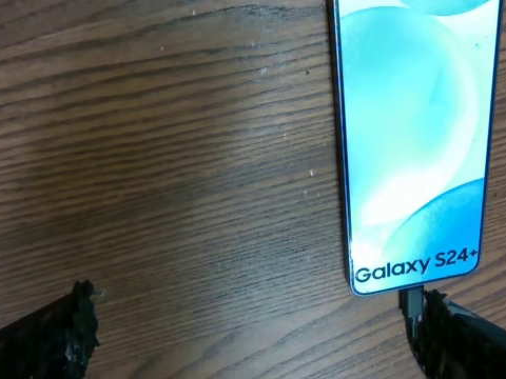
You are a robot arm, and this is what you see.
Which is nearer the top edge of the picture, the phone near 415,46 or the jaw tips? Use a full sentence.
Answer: The phone near 415,46 is closer to the top edge than the jaw tips.
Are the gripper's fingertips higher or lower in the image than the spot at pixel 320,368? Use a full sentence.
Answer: In the image, the gripper's fingertips appear higher than the spot at pixel 320,368.
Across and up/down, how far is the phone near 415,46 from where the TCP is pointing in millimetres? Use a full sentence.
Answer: Before approaching the phone near 415,46, the arm must first move 68 mm right and 63 mm up.
